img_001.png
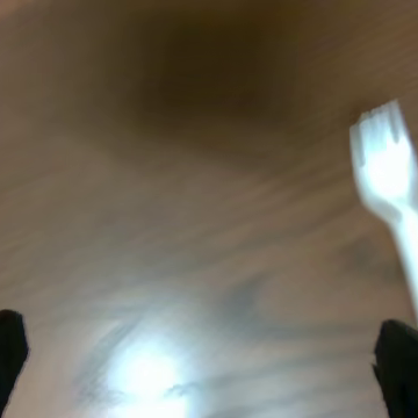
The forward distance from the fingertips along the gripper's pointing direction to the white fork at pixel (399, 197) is 12 centimeters.
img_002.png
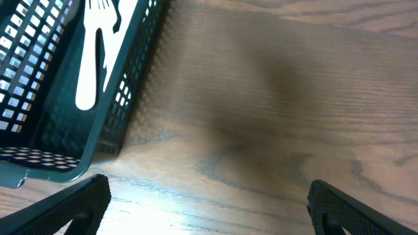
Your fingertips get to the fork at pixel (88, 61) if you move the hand 14 centimeters left, 3 centimeters up and 19 centimeters forward.
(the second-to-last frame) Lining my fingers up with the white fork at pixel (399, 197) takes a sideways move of 11 centimeters right.
